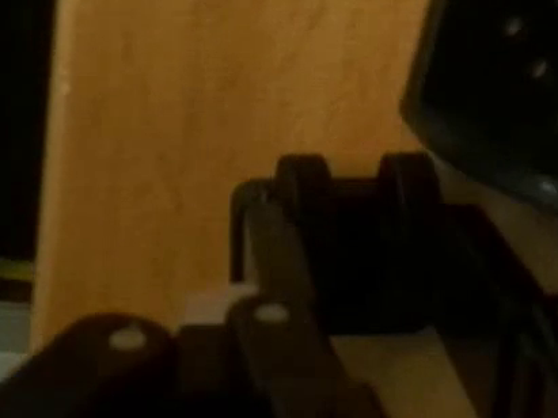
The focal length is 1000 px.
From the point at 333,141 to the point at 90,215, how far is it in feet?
0.162

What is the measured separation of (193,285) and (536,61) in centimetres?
8.0

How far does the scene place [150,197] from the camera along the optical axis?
0.193m

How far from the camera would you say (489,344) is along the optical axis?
0.481 ft

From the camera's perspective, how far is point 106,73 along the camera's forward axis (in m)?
0.182

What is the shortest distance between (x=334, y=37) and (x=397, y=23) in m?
0.012

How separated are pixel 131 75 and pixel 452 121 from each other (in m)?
0.059

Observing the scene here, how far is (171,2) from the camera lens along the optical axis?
0.178 meters

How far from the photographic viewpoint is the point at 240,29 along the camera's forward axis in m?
0.182

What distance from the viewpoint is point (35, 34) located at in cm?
28.7

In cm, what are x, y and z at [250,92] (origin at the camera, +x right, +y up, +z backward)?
(-0.6, 2.2, -18.7)

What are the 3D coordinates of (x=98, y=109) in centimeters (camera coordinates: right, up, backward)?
(-3.4, 1.9, -18.4)

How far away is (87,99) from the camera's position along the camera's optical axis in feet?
0.601

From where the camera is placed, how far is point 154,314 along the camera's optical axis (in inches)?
7.97

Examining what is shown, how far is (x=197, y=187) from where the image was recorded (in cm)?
19.3

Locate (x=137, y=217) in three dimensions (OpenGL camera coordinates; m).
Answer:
(-0.028, -0.002, -0.194)

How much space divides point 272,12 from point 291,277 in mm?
61
